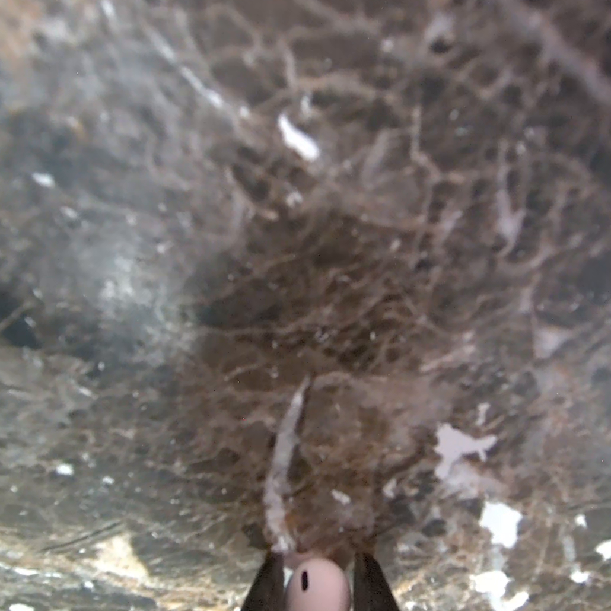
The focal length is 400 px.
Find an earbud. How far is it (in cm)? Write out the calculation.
Location: (318, 596)
Edges: (285, 603), (350, 603)
Size in the image = 350 - 285 = 65 px
Physical size: about 1.4 cm
Depth = focal length * physical size / size in the image = 400 * 1.4 / 65 = 8.6 cm
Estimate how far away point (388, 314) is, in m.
0.064
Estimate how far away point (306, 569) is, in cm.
8.8
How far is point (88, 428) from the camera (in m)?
0.075
